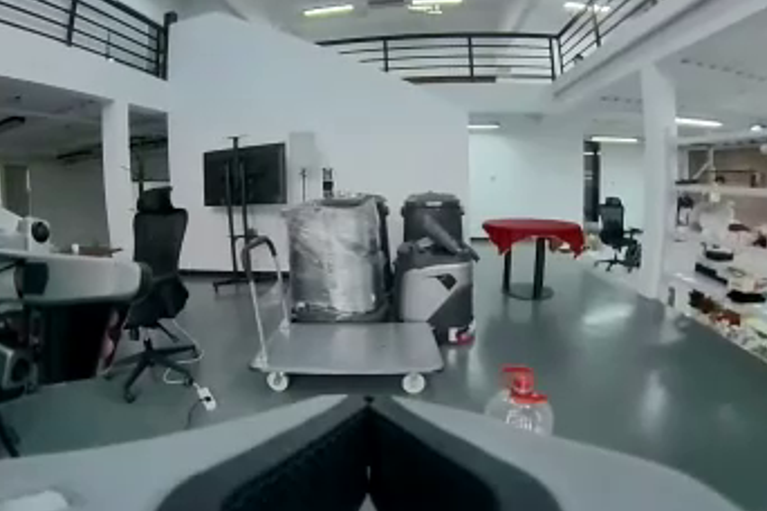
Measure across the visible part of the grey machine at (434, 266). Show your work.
Actual size ≈ 52.1 cm
Endpoints: (398, 264), (472, 270)
Size in pixels = √((472 - 398)² + (270 - 264)²) = 74 px
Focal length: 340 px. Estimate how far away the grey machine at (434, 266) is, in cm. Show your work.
Distance from the camera = focal length × actual size / size in pixels = 340 × 52.1 / 74 = 239.4 cm
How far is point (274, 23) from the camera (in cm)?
757.3
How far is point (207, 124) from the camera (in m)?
4.17
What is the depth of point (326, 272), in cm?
246.1
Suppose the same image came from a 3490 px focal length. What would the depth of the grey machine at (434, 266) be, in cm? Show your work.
Distance from the camera = focal length × actual size / size in pixels = 3490 × 52.1 / 74 = 2457.1 cm
